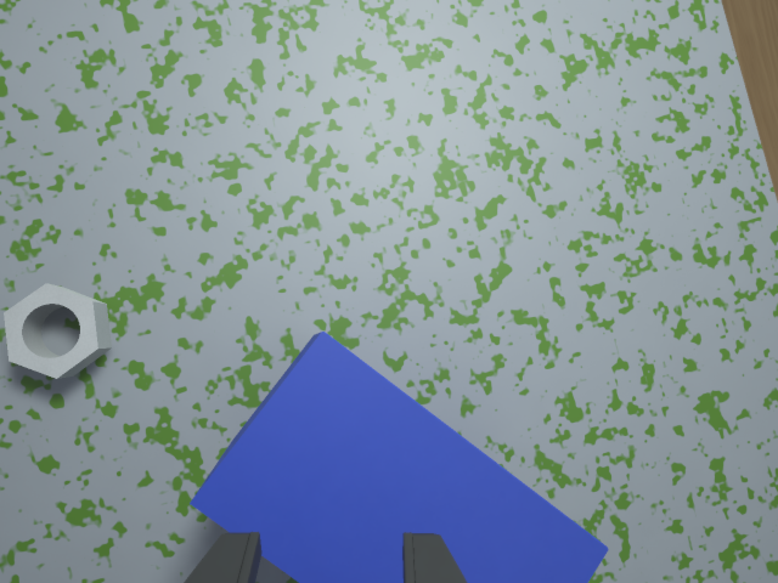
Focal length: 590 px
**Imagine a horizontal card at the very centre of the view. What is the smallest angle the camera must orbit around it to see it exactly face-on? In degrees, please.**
10 deg

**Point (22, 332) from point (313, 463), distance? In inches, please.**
6 inches

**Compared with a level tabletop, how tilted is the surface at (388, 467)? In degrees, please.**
0 deg

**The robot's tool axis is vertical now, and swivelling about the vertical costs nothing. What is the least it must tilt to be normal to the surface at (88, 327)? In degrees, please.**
0 deg

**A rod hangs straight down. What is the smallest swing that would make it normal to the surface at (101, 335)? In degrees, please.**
88 deg

